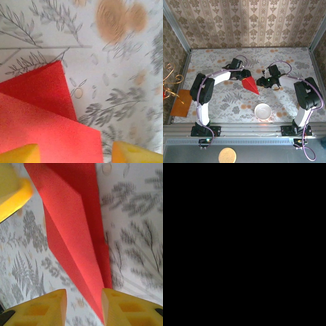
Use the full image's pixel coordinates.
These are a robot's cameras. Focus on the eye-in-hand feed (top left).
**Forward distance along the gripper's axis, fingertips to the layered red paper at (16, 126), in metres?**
0.027 metres

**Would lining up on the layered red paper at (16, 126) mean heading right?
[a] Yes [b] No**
b

